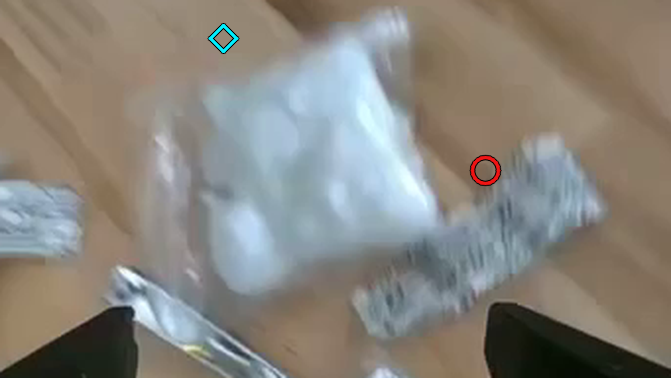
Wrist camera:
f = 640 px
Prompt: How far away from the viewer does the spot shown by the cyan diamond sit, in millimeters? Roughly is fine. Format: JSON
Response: {"result_mm": 243}

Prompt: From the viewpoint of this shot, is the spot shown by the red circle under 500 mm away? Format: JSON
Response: {"result": true}

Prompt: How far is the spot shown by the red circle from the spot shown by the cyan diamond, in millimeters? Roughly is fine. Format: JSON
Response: {"result_mm": 109}

